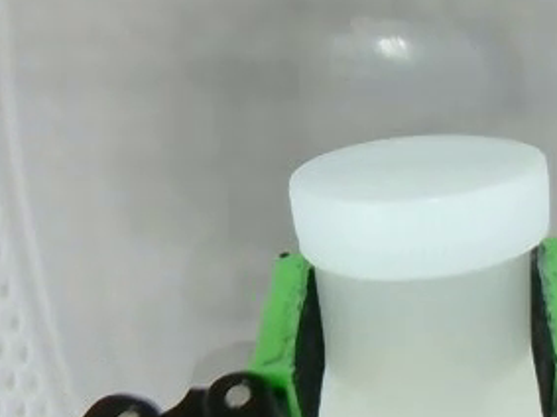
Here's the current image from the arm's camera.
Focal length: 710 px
What depth would a depth sensor at the camera report for the spot at pixel x=170, y=343? -> 8.4 in
What depth would a depth sensor at the camera report for the spot at pixel x=343, y=319? -> 5.4 in
What depth would a depth sensor at the camera report for the spot at pixel x=290, y=345? -> 4.9 in
What depth would a depth sensor at the camera report for the spot at pixel x=426, y=270? -> 5.0 in
What depth would a depth sensor at the camera report for the spot at pixel x=457, y=89? -> 6.7 in
What depth would a depth sensor at the camera report for the spot at pixel x=158, y=335? -> 8.4 in
